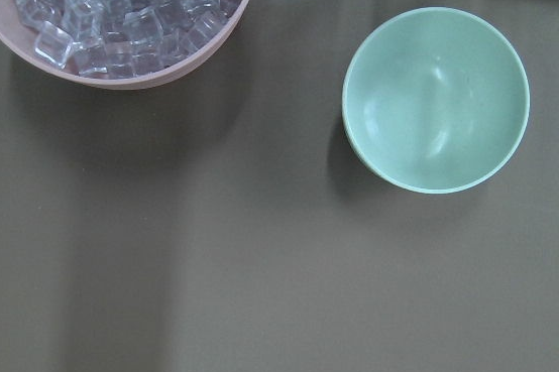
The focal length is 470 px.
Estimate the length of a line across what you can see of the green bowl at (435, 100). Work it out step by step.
Real span ≈ 13.5 cm
Edge pixels: (342, 100), (529, 100)
Span in the image = 529 − 342 = 187 px
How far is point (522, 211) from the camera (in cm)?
39.7
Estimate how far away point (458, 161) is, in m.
0.372
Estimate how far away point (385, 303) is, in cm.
39.7
